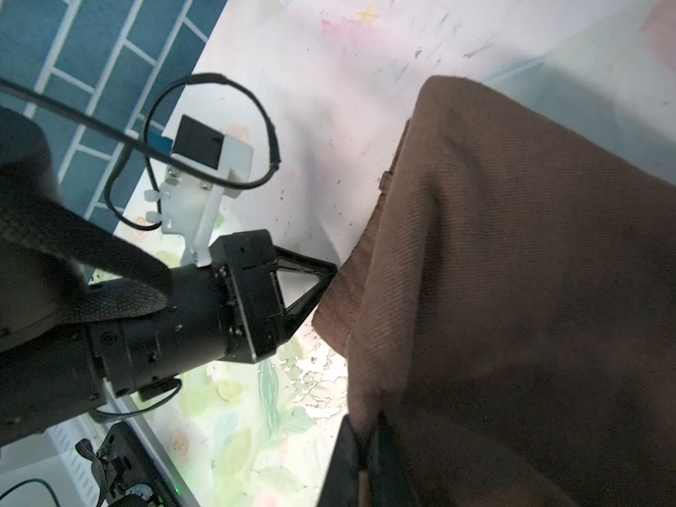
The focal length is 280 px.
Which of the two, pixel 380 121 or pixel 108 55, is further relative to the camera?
pixel 108 55

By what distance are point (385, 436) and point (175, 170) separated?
0.18 metres

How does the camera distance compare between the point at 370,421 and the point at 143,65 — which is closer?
the point at 370,421

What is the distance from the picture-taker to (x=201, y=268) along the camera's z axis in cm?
15.9

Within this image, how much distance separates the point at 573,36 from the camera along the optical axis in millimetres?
193

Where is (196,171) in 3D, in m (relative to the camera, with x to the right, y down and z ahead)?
(-0.080, -0.043, 0.172)

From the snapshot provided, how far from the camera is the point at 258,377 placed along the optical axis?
0.27 m

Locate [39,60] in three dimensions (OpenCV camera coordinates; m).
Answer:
(-0.274, -0.167, 0.295)

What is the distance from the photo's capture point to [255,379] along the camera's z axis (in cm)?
27.5

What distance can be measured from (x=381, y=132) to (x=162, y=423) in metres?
0.36

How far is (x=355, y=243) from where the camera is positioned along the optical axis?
247 millimetres

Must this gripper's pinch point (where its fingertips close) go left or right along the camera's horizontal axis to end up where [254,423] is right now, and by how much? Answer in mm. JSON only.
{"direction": "left", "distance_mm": 84}

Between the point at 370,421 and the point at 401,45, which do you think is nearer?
the point at 370,421

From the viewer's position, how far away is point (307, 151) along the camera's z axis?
278 millimetres

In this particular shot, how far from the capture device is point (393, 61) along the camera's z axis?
0.25 metres

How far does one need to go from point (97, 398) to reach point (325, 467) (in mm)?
183

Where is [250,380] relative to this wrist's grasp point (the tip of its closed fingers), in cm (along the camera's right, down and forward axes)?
(-8.9, 6.1, 18.5)

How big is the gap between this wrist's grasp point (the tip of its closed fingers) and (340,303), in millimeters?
119

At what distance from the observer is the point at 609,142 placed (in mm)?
177

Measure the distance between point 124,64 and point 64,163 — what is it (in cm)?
12.4

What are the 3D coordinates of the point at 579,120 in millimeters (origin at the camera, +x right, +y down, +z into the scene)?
(166, -86, 186)

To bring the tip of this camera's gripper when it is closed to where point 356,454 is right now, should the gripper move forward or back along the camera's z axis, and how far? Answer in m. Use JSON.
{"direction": "back", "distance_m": 0.019}

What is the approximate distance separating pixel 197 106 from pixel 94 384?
317 mm

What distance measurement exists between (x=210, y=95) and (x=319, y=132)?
15.6cm

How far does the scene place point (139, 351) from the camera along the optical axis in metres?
0.13

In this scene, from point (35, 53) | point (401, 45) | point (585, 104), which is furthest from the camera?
point (35, 53)

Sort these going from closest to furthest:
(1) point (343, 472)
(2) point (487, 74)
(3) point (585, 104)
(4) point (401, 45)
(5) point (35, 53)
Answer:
(1) point (343, 472)
(3) point (585, 104)
(2) point (487, 74)
(4) point (401, 45)
(5) point (35, 53)
